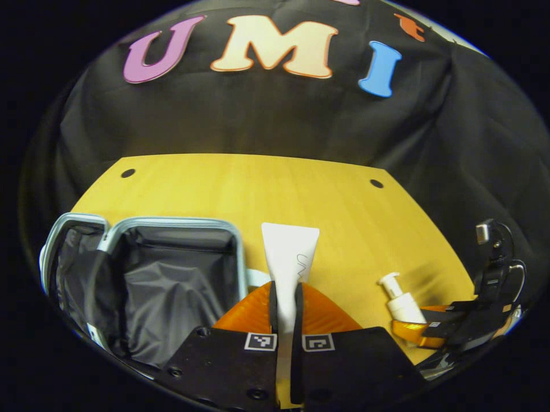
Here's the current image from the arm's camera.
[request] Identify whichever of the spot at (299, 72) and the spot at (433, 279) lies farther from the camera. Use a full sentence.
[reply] Between the spot at (299, 72) and the spot at (433, 279), the object deeper in the scene is the spot at (299, 72).
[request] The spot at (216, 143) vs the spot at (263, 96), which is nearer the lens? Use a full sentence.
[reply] Of the spot at (263, 96) and the spot at (216, 143), the one nearer the lens is the spot at (263, 96).
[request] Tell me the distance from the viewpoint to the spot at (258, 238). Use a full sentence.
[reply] Along the camera's viewing axis, the spot at (258, 238) is 33.6 centimetres out.
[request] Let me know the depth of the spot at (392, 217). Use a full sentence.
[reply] Measured from the camera, the spot at (392, 217) is 43.1 centimetres away.
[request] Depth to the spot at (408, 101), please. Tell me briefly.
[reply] The spot at (408, 101) sits 45.1 centimetres from the camera.
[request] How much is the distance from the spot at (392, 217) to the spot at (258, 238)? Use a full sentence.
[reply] Measured point to point, the spot at (392, 217) and the spot at (258, 238) are 36.9 centimetres apart.
